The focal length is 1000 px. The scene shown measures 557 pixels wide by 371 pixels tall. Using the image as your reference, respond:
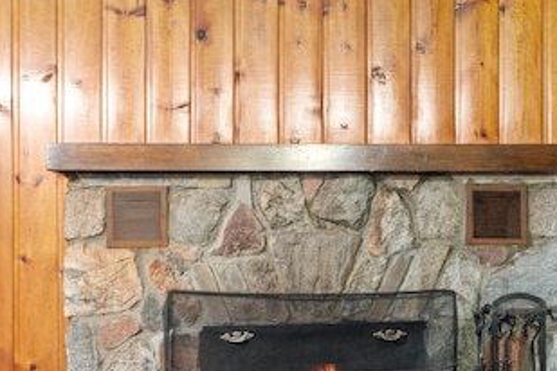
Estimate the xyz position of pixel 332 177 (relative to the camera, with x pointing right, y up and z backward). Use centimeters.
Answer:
(19, 3, -349)

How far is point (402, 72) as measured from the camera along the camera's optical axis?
12.5 ft

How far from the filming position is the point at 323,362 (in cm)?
348

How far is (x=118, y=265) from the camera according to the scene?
3.52m

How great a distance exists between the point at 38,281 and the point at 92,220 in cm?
47

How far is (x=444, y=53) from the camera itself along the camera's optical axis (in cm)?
380

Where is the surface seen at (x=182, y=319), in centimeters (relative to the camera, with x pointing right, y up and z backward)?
(-33, -47, -350)

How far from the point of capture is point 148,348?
11.5ft

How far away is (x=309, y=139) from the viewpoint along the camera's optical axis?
3798 mm

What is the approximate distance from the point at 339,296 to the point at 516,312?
0.62m

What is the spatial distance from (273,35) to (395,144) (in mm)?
705

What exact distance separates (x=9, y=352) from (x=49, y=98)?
98 centimetres

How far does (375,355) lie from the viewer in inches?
137

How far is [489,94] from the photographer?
3.79 m

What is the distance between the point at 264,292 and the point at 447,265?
2.14 ft

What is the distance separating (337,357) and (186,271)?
0.61 meters

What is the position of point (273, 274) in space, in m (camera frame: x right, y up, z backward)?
(-0.02, -0.31, -3.50)

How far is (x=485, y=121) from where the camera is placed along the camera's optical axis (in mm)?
3788
